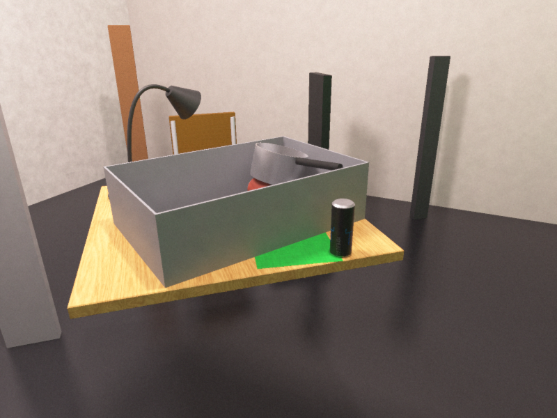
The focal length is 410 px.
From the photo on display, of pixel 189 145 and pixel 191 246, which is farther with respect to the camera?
pixel 189 145

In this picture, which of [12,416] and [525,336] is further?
[525,336]

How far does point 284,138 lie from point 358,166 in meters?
0.390

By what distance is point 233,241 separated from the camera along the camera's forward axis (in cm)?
93.2

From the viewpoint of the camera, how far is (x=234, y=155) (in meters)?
1.324

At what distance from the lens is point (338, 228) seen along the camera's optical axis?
945 millimetres

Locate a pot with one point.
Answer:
(283,164)

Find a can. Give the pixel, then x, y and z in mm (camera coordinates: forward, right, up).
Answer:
(342, 227), at (941, 147, -43)

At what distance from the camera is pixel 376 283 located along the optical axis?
7.627 feet

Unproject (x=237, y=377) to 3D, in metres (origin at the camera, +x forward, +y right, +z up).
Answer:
(1.689, -0.171, -0.699)

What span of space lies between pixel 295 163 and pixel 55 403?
1326 millimetres

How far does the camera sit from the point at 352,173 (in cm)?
109.2

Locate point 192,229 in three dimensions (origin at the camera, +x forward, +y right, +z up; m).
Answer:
(0.859, -0.181, -0.043)

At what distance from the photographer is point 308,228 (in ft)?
3.473

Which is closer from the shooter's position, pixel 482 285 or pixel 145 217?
pixel 145 217

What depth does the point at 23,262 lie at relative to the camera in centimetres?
173.7

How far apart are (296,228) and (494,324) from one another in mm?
1474

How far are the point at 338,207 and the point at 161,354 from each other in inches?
50.45

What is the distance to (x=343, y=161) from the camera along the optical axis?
1.192 metres
